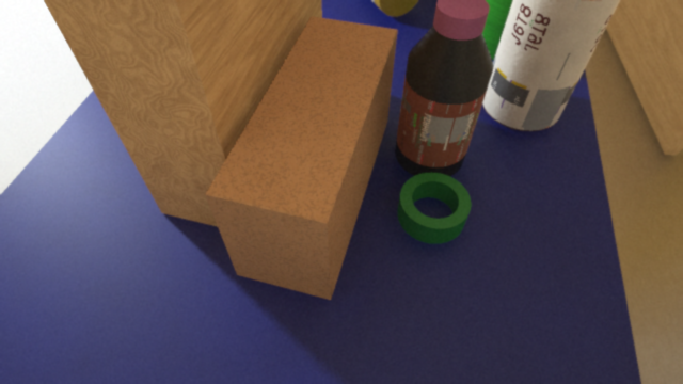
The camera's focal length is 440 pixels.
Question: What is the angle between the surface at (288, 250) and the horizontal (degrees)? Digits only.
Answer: 90

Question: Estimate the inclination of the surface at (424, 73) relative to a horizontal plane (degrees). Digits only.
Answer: 61

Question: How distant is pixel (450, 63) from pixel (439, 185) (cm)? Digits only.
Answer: 8.8

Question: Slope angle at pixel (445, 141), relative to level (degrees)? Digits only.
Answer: 90

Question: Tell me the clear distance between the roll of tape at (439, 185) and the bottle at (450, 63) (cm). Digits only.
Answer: 0.9

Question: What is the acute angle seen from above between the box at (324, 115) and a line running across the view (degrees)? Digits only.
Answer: 74

